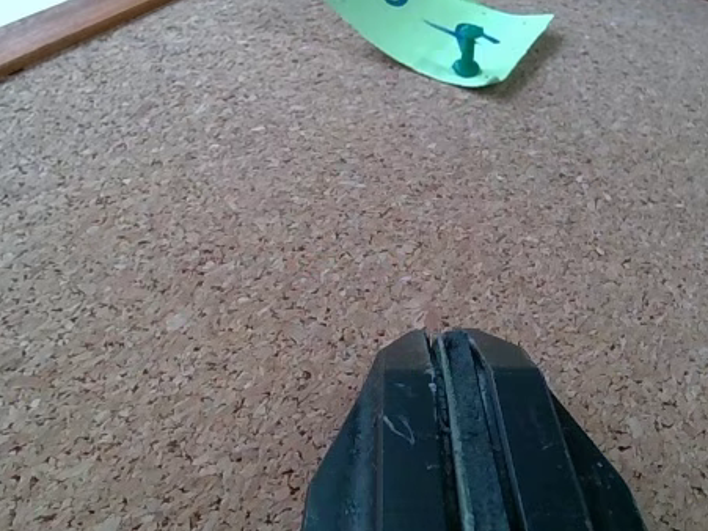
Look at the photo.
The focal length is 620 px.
[request] I'm wondering how far the teal pushpin located at column 468, row 52 is from the surface at column 603, row 205.
[A] 6.8 cm
[B] 4.8 cm
[reply] A
[request] Is it the teal pushpin located at column 468, row 52 or the surface at column 281, row 206 that's farther from the camera?
[A] the teal pushpin located at column 468, row 52
[B] the surface at column 281, row 206
[reply] A
[request] Please report the distance between the lens and the surface at column 410, row 73.
[A] 18.3 cm
[B] 27.7 cm
[C] 41.9 cm
[D] 63.4 cm
[reply] A
[request] farther from camera: the surface at column 129, row 0 than the surface at column 603, row 205?
[A] No
[B] Yes
[reply] B
[request] which is nearer, the surface at column 18, row 376 or the surface at column 397, row 209
[A] the surface at column 18, row 376
[B] the surface at column 397, row 209
[reply] A
